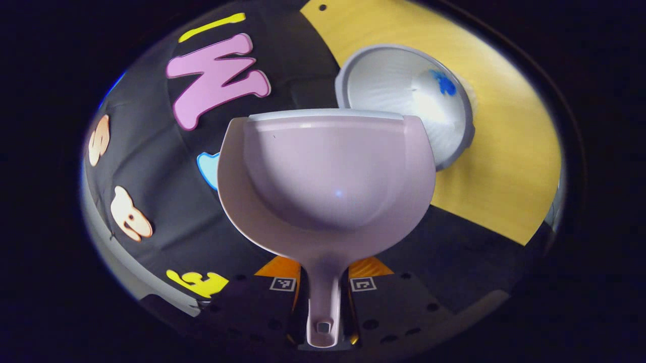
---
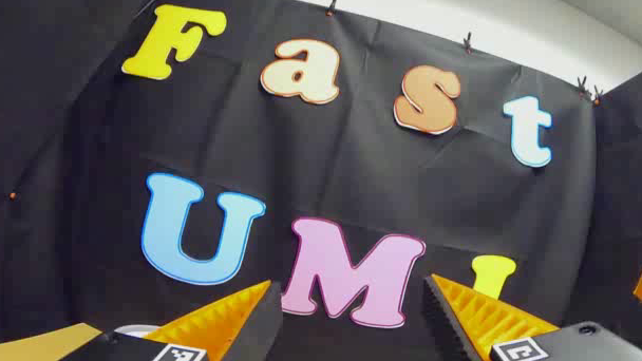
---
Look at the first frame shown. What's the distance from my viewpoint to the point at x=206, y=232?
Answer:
Around 16.4 in.
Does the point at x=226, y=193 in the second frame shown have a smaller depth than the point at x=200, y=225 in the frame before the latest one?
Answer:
No.
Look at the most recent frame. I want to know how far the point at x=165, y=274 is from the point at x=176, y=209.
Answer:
Around 7.3 in.
